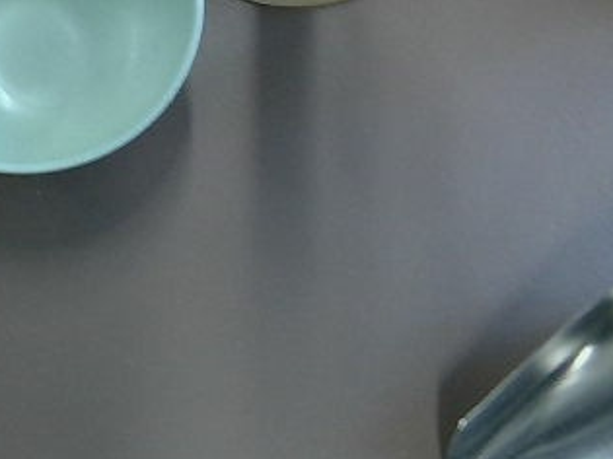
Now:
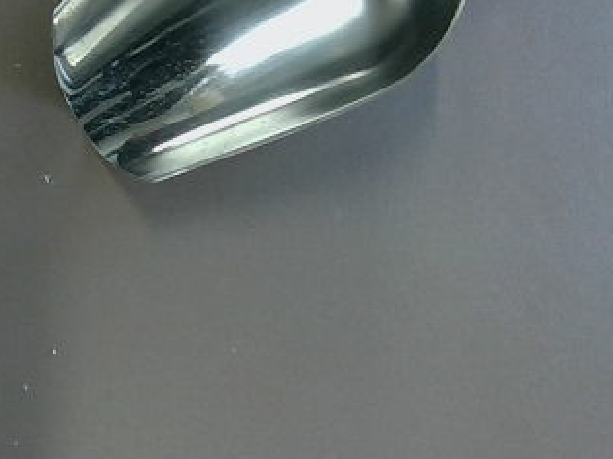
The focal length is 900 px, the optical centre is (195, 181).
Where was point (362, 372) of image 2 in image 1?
out of view
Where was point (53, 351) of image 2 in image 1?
out of view
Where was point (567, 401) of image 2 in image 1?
out of view
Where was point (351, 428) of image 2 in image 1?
out of view
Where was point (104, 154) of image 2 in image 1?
out of view
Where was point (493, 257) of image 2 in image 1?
out of view
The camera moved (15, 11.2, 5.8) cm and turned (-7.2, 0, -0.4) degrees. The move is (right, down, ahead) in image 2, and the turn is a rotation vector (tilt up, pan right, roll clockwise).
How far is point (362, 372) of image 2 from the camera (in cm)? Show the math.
In image 1: out of view, so can't triangulate
Depth by eye ~ 32.9 cm
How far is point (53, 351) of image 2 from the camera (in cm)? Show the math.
In image 1: out of view, so can't triangulate
Depth by eye ~ 32.7 cm
